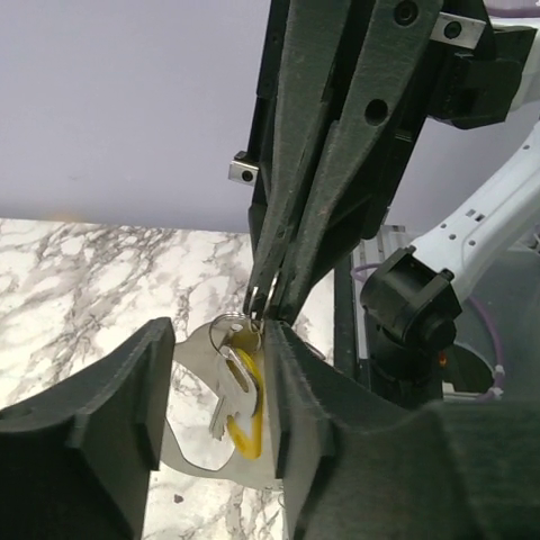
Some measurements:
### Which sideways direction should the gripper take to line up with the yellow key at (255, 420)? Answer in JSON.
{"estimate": "right"}

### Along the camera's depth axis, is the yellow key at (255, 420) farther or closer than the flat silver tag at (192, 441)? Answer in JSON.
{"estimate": "closer"}

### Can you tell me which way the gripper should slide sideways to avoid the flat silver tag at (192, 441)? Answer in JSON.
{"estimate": "right"}

